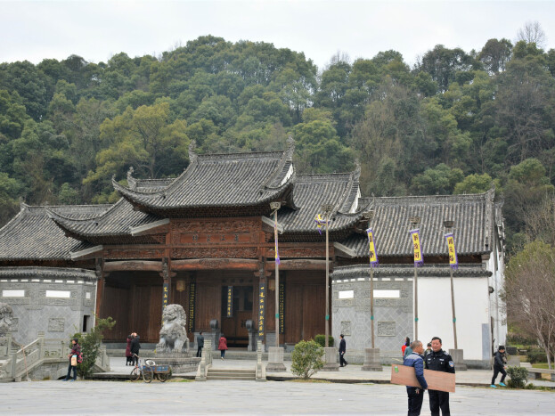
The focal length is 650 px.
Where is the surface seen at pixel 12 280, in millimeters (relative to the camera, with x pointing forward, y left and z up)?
(29436, 12179, -3311)

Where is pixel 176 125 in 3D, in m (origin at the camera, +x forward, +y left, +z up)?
(67.18, 10.51, 8.65)

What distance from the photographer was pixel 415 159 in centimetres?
6431

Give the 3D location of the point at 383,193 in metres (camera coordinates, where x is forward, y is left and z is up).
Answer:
(56.44, -9.25, 1.24)

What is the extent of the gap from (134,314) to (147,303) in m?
0.86

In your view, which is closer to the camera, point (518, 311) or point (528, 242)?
point (518, 311)

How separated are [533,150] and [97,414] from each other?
194ft

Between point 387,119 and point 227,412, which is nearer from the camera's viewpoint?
point 227,412

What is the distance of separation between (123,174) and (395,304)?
43113mm

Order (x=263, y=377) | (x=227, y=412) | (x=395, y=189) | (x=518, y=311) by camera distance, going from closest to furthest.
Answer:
(x=227, y=412)
(x=263, y=377)
(x=518, y=311)
(x=395, y=189)

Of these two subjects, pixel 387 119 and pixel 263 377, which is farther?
pixel 387 119

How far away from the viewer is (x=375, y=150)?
63288 mm

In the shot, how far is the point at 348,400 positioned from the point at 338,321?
1307 cm

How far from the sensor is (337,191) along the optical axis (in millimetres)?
33043

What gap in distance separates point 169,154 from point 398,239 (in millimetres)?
40095

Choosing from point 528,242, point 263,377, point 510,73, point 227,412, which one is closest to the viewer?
point 227,412

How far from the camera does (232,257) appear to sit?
30100mm

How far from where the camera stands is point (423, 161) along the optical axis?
211 feet

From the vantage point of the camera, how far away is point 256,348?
31.1 m

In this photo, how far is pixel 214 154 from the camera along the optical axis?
116 feet

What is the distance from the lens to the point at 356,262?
29722 mm

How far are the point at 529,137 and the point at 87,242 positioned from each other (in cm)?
4668

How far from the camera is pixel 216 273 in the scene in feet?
108
